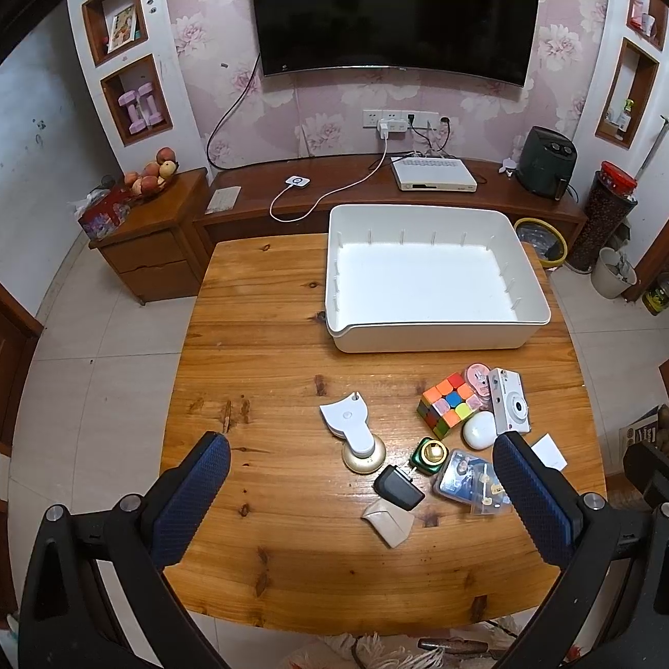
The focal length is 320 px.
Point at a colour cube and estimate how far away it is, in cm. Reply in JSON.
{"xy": [450, 403], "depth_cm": 33.8}
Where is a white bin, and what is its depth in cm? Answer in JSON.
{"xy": [416, 277], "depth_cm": 49.1}
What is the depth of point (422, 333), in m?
0.38
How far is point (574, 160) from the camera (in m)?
0.91
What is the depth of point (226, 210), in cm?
104.1
